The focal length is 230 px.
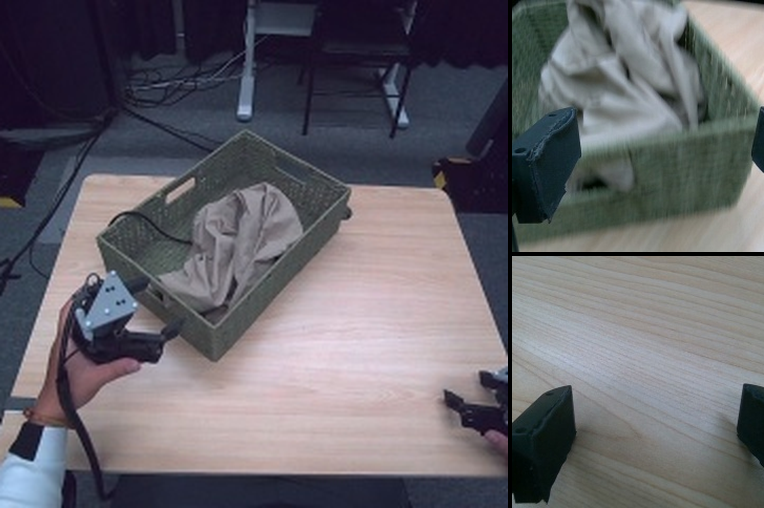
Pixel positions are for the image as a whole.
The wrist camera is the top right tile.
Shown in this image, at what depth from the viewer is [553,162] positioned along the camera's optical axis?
0.08 meters

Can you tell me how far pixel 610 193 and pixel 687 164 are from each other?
0.07 meters

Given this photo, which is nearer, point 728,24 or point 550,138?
point 550,138

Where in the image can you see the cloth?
[622,79]

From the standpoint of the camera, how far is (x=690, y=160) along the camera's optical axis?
6.66 inches

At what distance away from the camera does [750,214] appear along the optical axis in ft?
0.67

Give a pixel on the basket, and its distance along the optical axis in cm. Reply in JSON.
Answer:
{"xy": [680, 173], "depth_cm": 17.9}

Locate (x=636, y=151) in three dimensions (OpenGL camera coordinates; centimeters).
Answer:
(-0.1, -1.8, -15.9)

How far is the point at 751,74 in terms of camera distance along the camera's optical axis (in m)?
0.35

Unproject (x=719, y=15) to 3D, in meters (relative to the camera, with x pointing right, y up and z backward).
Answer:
(0.189, 0.257, -0.516)

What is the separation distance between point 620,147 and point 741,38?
1.287 feet

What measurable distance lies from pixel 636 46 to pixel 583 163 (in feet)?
0.48

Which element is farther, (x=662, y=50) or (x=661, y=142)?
(x=662, y=50)

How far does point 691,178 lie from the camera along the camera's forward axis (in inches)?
7.20

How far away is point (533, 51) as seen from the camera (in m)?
0.42

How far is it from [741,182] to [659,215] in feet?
0.27

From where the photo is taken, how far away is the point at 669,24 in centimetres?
26.3

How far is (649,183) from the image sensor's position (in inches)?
7.22

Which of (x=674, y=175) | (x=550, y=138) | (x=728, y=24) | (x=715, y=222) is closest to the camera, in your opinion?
(x=550, y=138)
